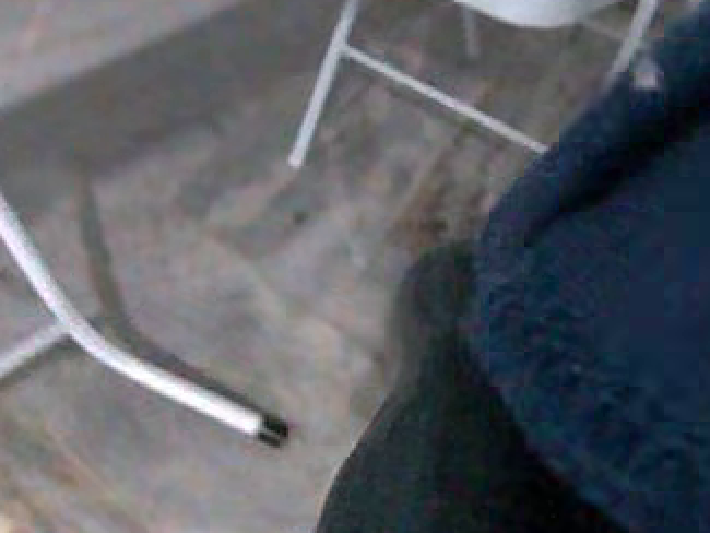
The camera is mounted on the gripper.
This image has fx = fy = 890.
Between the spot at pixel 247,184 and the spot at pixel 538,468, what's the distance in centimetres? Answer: 116.4 cm
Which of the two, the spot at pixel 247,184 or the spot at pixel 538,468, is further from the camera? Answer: the spot at pixel 247,184
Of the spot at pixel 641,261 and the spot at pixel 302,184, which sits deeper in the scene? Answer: the spot at pixel 302,184
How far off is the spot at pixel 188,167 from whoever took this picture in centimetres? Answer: 122.8 cm
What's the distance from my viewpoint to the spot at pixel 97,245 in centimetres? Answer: 112.8 cm
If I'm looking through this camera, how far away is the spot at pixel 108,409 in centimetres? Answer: 97.6 cm
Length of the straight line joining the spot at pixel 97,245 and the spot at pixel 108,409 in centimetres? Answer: 23.9 cm
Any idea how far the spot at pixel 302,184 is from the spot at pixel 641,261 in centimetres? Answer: 115.8 cm
